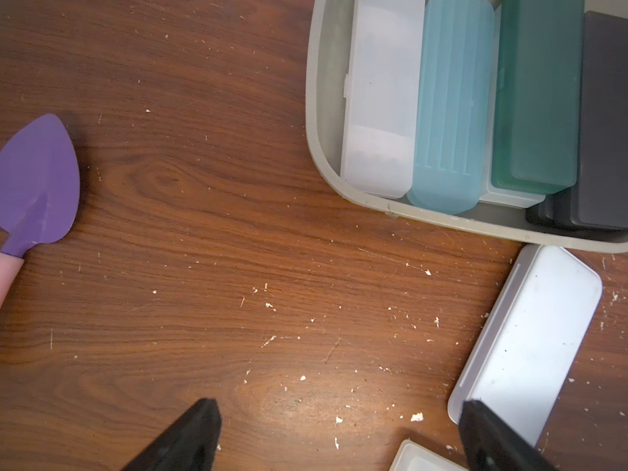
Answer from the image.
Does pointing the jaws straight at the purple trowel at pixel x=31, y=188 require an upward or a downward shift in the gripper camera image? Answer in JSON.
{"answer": "up"}
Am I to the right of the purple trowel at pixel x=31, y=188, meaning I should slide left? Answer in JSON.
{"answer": true}
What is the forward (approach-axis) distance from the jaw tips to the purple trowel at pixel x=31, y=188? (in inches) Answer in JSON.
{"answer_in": 6.5}
